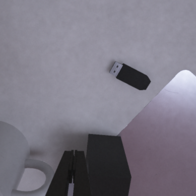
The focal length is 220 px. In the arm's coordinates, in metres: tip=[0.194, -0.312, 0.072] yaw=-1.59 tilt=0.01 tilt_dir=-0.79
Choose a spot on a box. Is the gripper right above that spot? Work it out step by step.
Box: pixel (107, 166)
Where the gripper would land: (80, 95)
Offset right in the picture ~ 0.026 m
Offset up in the picture ~ -0.050 m
Picture right, in the arm's axes = (cos(yaw), sin(yaw)) = (cos(-1.59), sin(-1.59)) = (-0.019, -1.000)
Picture up, in the arm's axes = (-sin(yaw), cos(yaw)) = (1.000, -0.019)
Move = offset right * picture right + offset up * picture up = 0.026 * (-0.019, -1.000) + (-0.050) * (1.000, -0.019) = (-0.050, -0.025) m
Target = tip + move = (0.194, -0.312) + (-0.050, -0.025) = (0.144, -0.337) m
Length of the move = sqrt((-0.050)**2 + (-0.025)**2) = 0.056 m
Lined up (within 0.02 m)? 0.056 >= 0.02, so no
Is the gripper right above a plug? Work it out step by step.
Plug: pixel (130, 76)
Where the gripper would land: (80, 95)
Offset right in the picture ~ 0.053 m
Offset up in the picture ~ 0.024 m
Picture right, in the arm's axes = (cos(yaw), sin(yaw)) = (cos(-1.59), sin(-1.59)) = (-0.019, -1.000)
Picture up, in the arm's axes = (-sin(yaw), cos(yaw)) = (1.000, -0.019)
Move = offset right * picture right + offset up * picture up = 0.053 * (-0.019, -1.000) + 0.024 * (1.000, -0.019) = (0.023, -0.053) m
Target = tip + move = (0.194, -0.312) + (0.023, -0.053) = (0.217, -0.365) m
Length of the move = sqrt(0.023**2 + (-0.053)**2) = 0.058 m
Lined up (within 0.02 m)? 0.058 >= 0.02, so no
